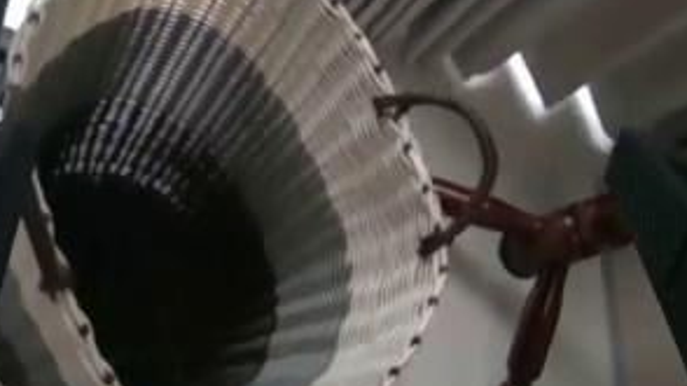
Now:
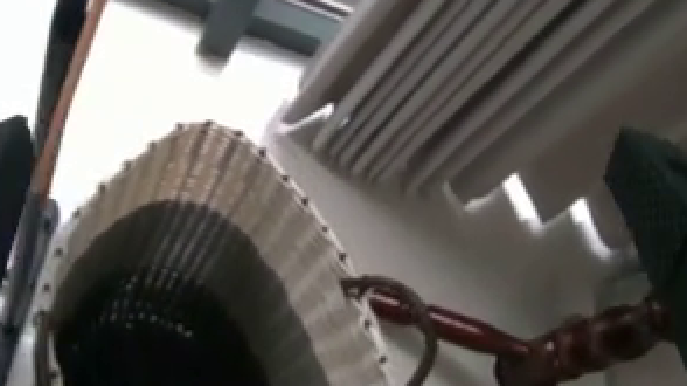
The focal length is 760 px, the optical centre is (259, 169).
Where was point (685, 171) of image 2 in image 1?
on the gripper
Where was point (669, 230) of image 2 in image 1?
on the gripper
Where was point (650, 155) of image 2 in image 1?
on the gripper
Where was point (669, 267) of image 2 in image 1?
on the gripper
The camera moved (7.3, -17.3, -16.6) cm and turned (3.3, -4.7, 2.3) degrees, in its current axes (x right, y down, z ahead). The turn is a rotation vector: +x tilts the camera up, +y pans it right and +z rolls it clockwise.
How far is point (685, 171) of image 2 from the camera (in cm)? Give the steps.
Same point in image 1: it moves with the camera, so can't triangulate
Estimated depth ~ 18.5 cm
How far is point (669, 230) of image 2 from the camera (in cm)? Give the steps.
Same point in image 1: it moves with the camera, so can't triangulate
Estimated depth ~ 18.5 cm
